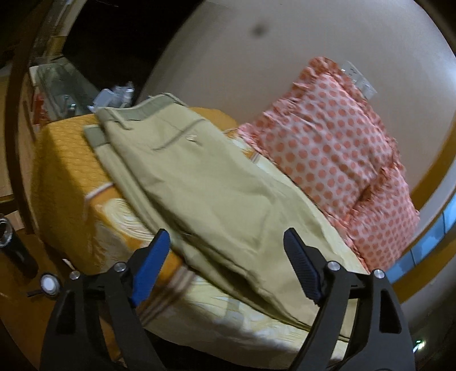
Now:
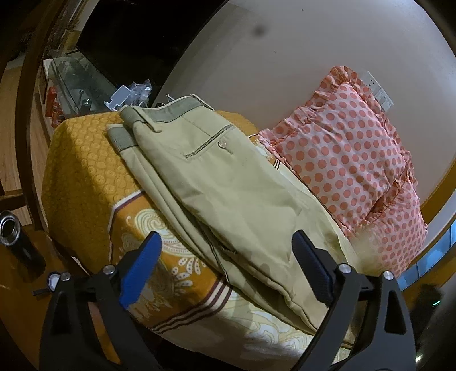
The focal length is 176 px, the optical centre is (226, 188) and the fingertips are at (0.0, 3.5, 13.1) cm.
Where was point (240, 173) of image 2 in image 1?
[208, 163]
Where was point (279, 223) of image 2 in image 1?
[249, 211]
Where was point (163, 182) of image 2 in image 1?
[130, 173]
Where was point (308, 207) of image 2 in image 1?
[286, 196]
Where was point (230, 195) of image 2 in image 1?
[195, 183]
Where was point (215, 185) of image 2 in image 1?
[180, 175]
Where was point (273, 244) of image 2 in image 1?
[239, 229]
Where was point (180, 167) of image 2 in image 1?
[145, 159]
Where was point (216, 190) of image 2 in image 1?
[181, 180]
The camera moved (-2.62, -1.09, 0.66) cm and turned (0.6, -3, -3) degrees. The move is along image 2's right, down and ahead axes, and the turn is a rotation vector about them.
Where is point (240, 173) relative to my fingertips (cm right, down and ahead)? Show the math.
Same point in image 1: (208, 163)
Lens distortion: small
Without the rotation = (208, 163) rotated by (-0.6, 3, 3) degrees = (219, 164)
Parallax in x = 219 - 240 = -21 px
Pixels from centre = 219 - 226 = -7 px
Depth = (focal length × move right - pixels from centre × move ahead) / parallax = (176 × (-2.62) - (-7) × 0.66) / (-21) = (-461.12 - (-4.62)) / (-21) = -456.5 / (-21) = 21.7 cm
Right of the camera = (x - centre x) × depth / focal length = (240 - 226) × 21.7 / 176 = 1.7 cm
Down from the camera = (y - centre y) × depth / focal length = (173 - 188) × 21.7 / 176 = -1.8 cm
From the fingertips = (right, down, depth) - fingertips = (1.7, -1.8, 21.7) - (0.0, 3.5, 13.1) = (1.7, -5.3, 8.6) cm
Between the fingers? no
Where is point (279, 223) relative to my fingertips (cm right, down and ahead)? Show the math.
Same point in image 1: (249, 211)
Lens distortion: too large to triangulate
Estimated depth ≈ 19.6 cm
Right of the camera ≈ 6.2 cm
Down from the camera ≈ 4.2 cm
From the fingertips = (right, down, depth) - fingertips = (6.2, 4.2, 19.6) - (0.0, 3.5, 13.1) = (6.2, 0.7, 6.5) cm
Between the fingers? no
